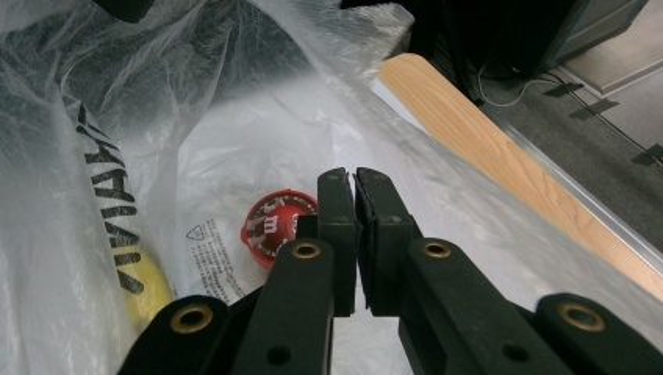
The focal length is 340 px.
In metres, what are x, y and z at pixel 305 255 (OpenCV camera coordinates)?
(-0.005, 0.014, 0.072)

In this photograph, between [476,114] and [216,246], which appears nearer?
[216,246]

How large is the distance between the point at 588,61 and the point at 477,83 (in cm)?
46.2

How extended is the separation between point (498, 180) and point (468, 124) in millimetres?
90

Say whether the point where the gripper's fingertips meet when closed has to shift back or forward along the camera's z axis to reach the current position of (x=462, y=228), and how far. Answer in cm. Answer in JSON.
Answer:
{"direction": "forward", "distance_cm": 22.2}

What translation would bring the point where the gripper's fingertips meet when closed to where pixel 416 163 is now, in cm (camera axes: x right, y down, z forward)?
(8.7, -3.6, 26.3)

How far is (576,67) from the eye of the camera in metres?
1.401

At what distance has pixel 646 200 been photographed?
3.743 ft

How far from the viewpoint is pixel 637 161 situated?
4.027ft

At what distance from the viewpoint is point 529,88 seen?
1.458 metres

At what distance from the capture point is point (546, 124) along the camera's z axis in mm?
1343

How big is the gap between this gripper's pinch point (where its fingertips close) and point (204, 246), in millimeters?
227

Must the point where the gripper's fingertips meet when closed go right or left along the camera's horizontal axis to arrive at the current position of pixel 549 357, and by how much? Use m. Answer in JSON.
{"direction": "right", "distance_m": 0.022}

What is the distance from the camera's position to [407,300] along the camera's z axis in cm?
7.2

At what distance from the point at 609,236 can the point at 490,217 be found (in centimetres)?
12.3

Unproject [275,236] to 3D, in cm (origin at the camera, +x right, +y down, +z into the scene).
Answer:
(-4.0, 3.6, 25.2)

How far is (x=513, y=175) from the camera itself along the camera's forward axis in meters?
0.387

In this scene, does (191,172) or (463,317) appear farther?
(191,172)

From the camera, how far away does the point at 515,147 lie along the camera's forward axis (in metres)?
0.410

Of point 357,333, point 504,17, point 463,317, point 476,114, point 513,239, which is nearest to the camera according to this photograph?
point 463,317

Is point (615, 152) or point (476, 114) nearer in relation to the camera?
point (476, 114)

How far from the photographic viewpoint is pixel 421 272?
0.218 feet

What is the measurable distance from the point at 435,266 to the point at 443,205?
11.61 inches

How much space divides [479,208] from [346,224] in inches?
12.11

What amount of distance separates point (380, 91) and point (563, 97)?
53.31 inches

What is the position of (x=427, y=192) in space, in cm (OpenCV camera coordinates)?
(10.2, 0.5, 35.5)

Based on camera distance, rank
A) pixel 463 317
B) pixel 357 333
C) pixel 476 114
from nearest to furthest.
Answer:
pixel 463 317
pixel 357 333
pixel 476 114
